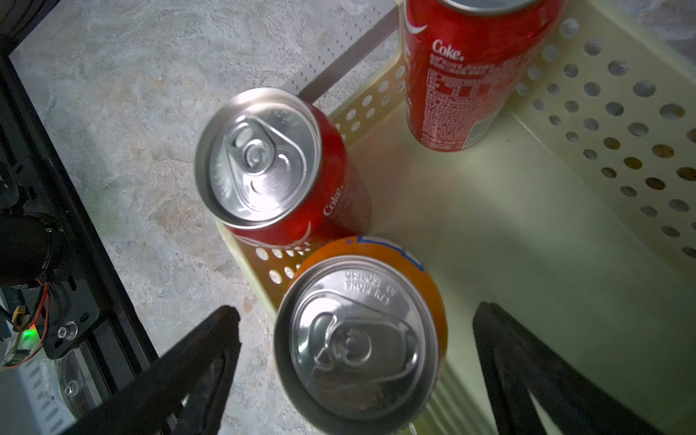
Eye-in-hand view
**To get my fingers lined up with the red can at pixel (x=279, y=182), which way and how far do I move sideways (m)? Use a full sentence.**
To line the gripper up with the red can at pixel (x=279, y=182), it needs to move 0.035 m left.

**Robot, how far up or down in your own frame do you need to shift to line up with the orange can at pixel (x=361, y=337) (m)? Use a full sentence.**
Looking through the wrist camera, the vertical separation between the gripper's forward line and the orange can at pixel (x=361, y=337) is 0.021 m up.

**What advance is still needed to bring the fingertips level with the red can at pixel (x=279, y=182) (m)? Use a full sentence.**
Moving straight along its axis, the tool tip reaches the level of the red can at pixel (x=279, y=182) after 0.031 m.

**I need to line up with the orange can at pixel (x=361, y=337). How far sideways (m)? Use a full sentence.**
The lateral move that lines the hand up with the orange can at pixel (x=361, y=337) is 0.002 m left.

**I'd like the distance from the camera to the orange can at pixel (x=361, y=337). (Unit: m) Use a full sentence.**
Looking through the camera, the orange can at pixel (x=361, y=337) is about 0.078 m away.

**How much do I need to move up or down, in my own frame, to center the gripper on the red can at pixel (x=279, y=182) (m)? Use a full sentence.**
The TCP, moving up or down in the tool frame to center on the red can at pixel (x=279, y=182), needs to go 0.055 m up.

